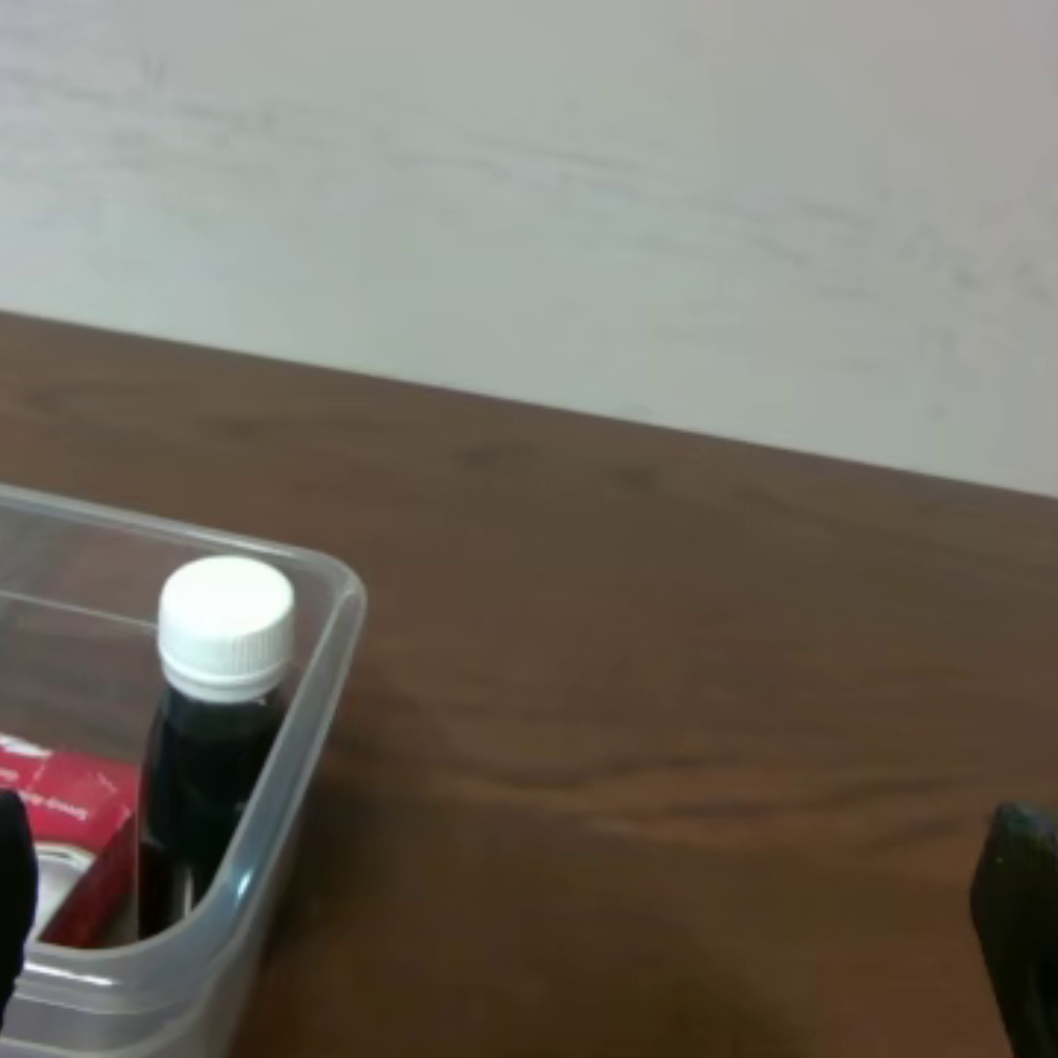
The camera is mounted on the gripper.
Input: On a centred gripper, which side is a bumper pad against the red carton located at (77, 789) least needed, left or right?
Output: Right.
Input: Stitching this image onto the left end of a panorama, would the white cap located at (227, 601) sit nearer the stitch line than the far edge?
Output: No.
Input: Would shoving the red carton located at (77, 789) rightward bring it closer to the middle of the picture?
Output: Yes.
